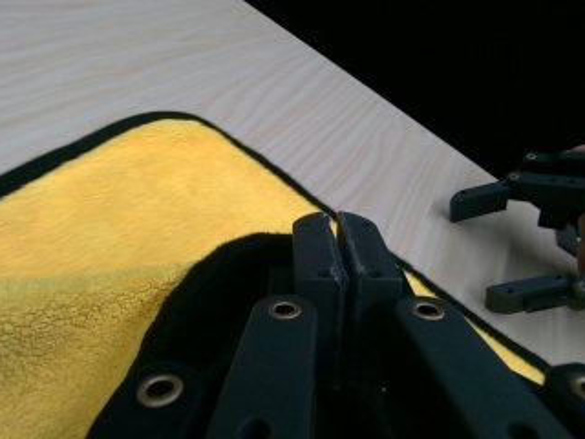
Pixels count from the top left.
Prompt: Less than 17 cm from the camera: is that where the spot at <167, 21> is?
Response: No.

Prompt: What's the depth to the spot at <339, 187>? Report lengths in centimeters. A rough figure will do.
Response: 26 cm.

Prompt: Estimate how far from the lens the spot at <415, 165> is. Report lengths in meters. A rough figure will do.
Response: 0.32 m.

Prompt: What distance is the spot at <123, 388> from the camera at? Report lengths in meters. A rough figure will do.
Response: 0.05 m.

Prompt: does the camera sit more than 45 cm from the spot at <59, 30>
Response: No.

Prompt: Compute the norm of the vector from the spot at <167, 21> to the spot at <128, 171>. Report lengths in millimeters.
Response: 175 mm.

